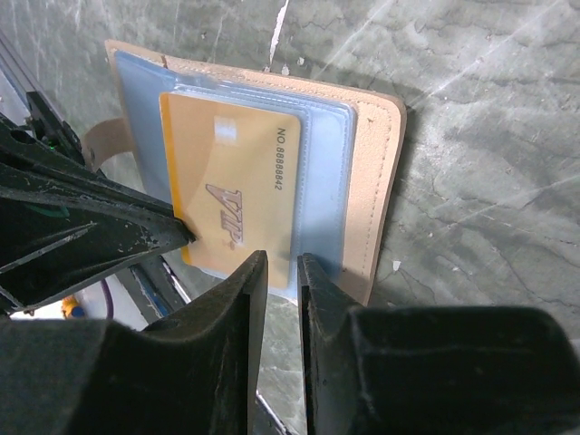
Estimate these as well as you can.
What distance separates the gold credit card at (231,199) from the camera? 5.8 inches
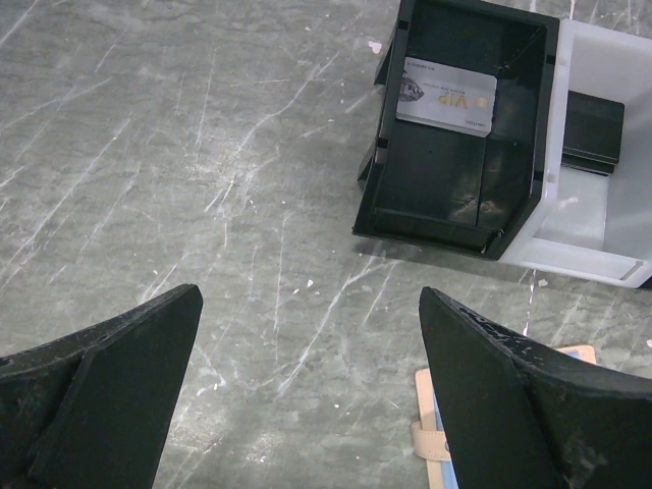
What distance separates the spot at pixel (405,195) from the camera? 13.5 inches
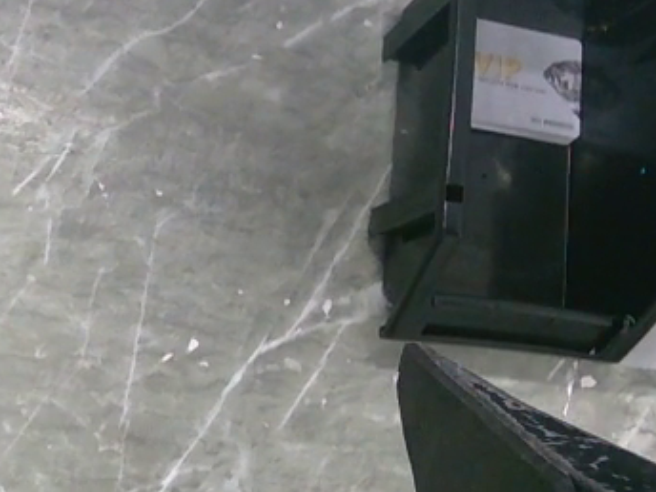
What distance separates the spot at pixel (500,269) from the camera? 15.4 inches
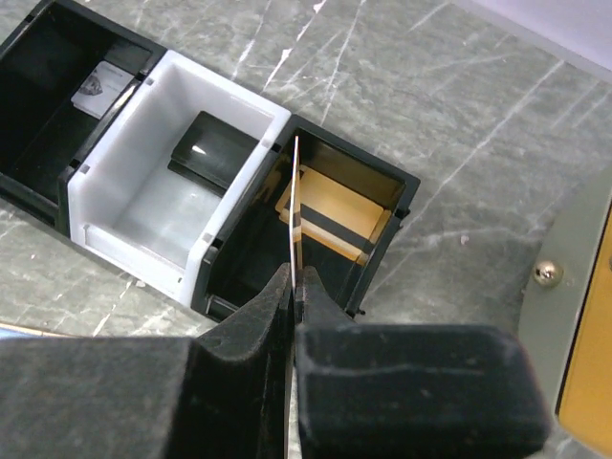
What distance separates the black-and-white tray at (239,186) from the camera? 11.6 inches
